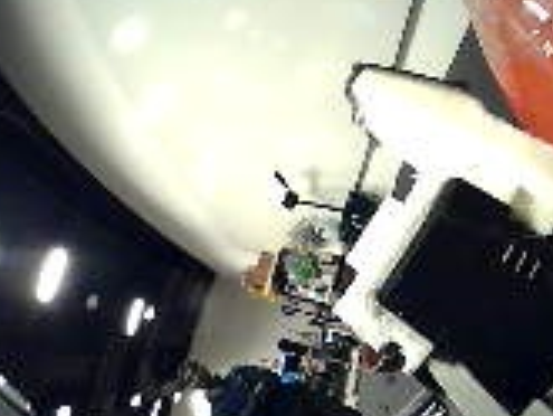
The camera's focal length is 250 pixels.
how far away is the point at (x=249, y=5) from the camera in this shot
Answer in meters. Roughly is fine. roughly 0.7 m
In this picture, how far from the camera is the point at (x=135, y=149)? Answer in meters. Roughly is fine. roughly 1.9 m
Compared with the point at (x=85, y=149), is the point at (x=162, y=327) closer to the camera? nope
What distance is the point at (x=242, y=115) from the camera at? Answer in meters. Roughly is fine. roughly 1.1 m
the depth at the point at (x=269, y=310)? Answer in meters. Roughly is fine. roughly 5.5 m
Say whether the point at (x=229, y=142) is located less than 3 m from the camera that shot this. yep
